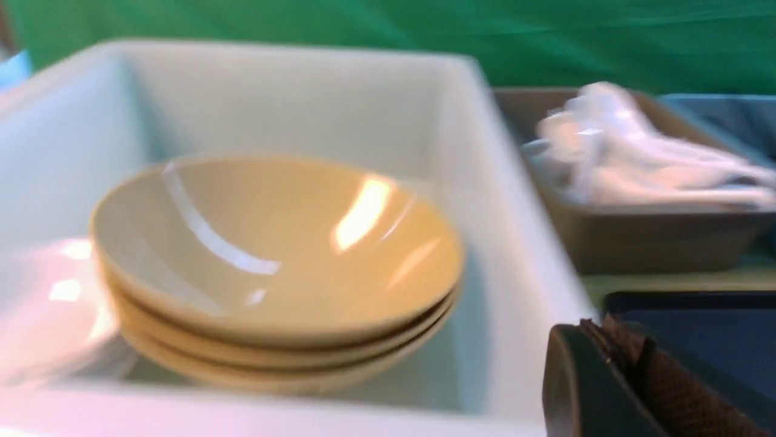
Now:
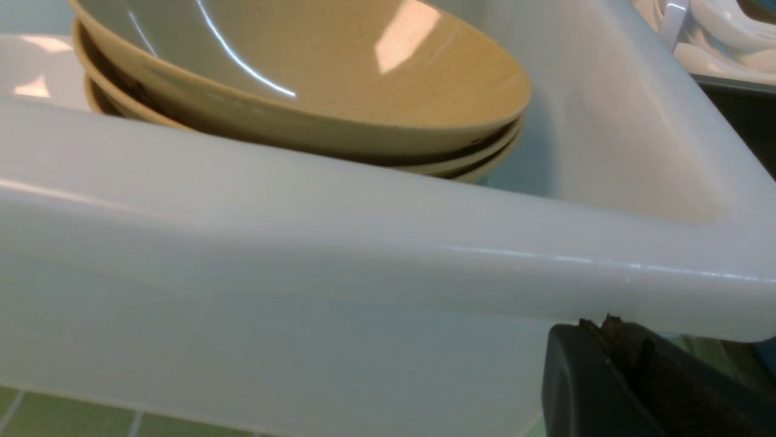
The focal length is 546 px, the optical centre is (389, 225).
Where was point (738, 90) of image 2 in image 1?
[650, 214]
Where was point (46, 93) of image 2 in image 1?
[77, 293]
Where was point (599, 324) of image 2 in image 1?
on the gripper
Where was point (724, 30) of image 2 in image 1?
[640, 153]
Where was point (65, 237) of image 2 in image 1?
out of view
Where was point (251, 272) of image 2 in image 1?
out of view
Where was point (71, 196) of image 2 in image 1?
out of view
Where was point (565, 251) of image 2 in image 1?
out of view
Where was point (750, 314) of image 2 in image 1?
out of view
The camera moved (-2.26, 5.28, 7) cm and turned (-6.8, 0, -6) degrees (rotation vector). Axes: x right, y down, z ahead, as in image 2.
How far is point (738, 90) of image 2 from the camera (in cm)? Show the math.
Match in image 1: (650, 214)
Lens distortion: small
Corrected for the turn = (650, 214) rotated by (6.8, 0, 6) degrees = (655, 177)
Disparity in y = 177 - 90 = 87 px
Pixels from centre = 177 - 225 = -48 px
Depth = (focal length * move down - pixels from centre * move ahead) / disparity = (546 * 5.28 - (-48) * 7) / 87 = (2882.88 - (-336)) / 87 = 3218.88 / 87 = 37.0 cm
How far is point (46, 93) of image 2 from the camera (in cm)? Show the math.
Match in image 1: (77, 293)
Lens distortion: small
Corrected for the turn = (77, 293) rotated by (6.8, 0, 6) degrees = (76, 195)
Disparity in y = 195 - 93 = 102 px
Pixels from centre = 195 - 225 = -30 px
Depth = (focal length * move down - pixels from centre * move ahead) / disparity = (546 * 5.28 - (-30) * 7) / 102 = (2882.88 - (-210)) / 102 = 3092.88 / 102 = 30.3 cm
